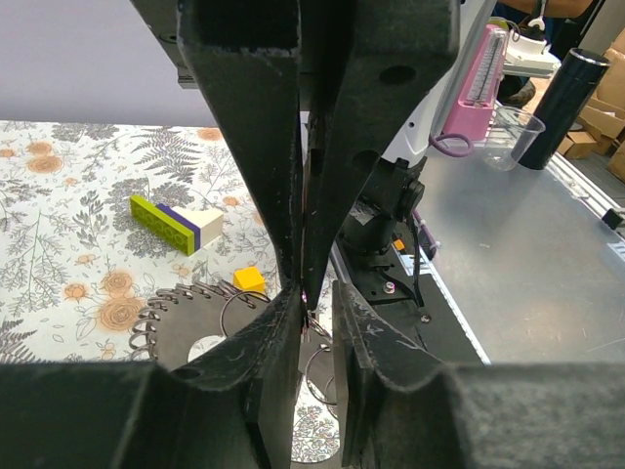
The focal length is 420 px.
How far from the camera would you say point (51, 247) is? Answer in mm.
about 461 millimeters
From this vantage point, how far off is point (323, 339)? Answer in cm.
about 42.8 centimeters
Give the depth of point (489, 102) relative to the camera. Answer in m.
about 0.816 meters
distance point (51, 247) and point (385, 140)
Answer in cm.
about 46.9 centimeters
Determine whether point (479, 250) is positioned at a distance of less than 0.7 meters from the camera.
yes
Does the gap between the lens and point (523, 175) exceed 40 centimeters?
yes
